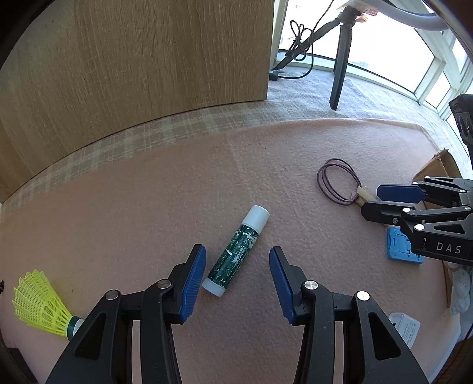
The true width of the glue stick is 1.5 cm.
